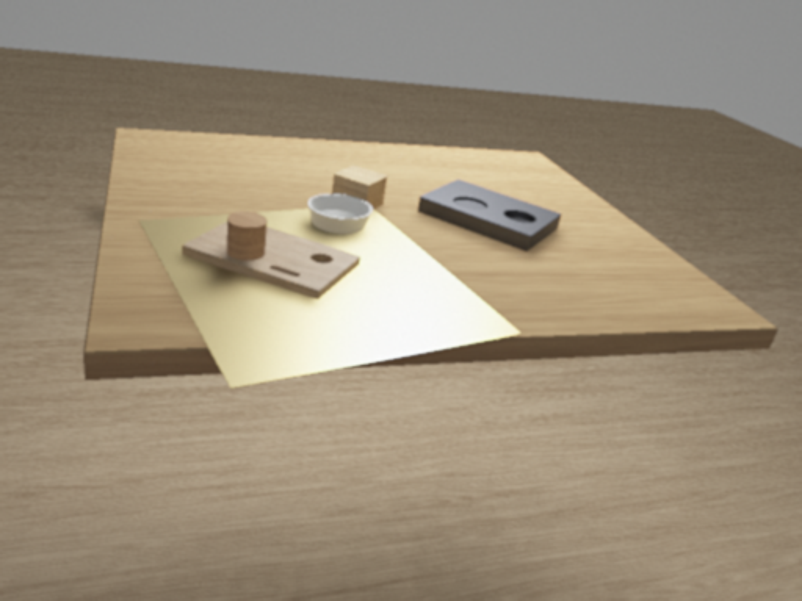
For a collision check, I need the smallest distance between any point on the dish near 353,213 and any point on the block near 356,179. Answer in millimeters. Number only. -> 9
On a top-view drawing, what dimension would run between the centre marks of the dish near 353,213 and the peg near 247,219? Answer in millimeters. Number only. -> 162
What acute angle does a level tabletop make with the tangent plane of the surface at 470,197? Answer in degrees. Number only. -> 6
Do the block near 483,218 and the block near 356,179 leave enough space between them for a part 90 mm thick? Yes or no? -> No
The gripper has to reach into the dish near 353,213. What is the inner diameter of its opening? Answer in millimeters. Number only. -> 74
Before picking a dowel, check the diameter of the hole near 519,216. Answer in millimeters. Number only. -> 45
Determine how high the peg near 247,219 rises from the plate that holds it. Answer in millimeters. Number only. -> 37
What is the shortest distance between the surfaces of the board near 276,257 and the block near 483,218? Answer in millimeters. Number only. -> 192
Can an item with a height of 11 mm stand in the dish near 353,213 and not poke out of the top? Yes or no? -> Yes
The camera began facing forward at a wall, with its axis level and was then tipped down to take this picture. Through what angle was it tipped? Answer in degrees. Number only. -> 28
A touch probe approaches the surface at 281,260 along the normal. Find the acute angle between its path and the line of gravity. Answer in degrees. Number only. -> 2
